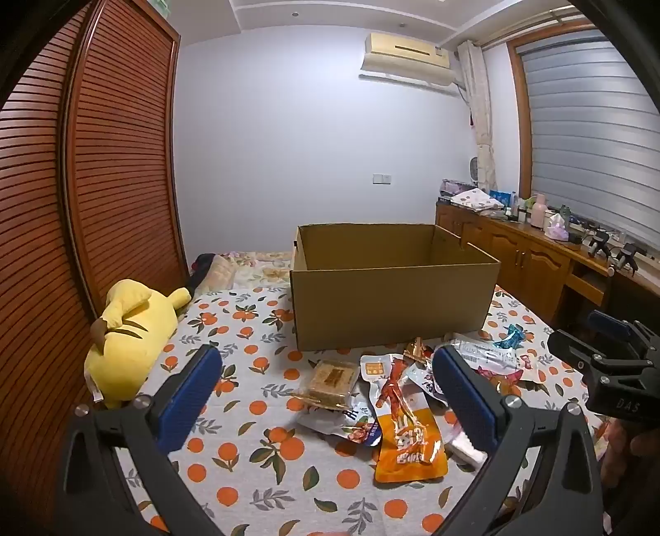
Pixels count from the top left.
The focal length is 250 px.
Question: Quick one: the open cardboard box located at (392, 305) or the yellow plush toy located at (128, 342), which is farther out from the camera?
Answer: The yellow plush toy, by depth.

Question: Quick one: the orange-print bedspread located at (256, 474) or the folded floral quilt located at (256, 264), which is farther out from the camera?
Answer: The folded floral quilt, by depth.

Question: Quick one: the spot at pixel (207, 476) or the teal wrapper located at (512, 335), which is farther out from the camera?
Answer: The teal wrapper located at (512, 335), by depth.

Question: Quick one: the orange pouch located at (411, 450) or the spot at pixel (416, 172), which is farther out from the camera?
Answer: The spot at pixel (416, 172), by depth.

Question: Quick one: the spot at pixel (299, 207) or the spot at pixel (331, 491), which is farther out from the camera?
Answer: The spot at pixel (299, 207), by depth.

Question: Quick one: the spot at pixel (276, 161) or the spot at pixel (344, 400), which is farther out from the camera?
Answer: The spot at pixel (276, 161), by depth.

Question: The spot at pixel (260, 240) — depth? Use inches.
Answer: Maybe 87.1 in.

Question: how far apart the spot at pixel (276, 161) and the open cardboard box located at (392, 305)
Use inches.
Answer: Looks like 77.9 in.

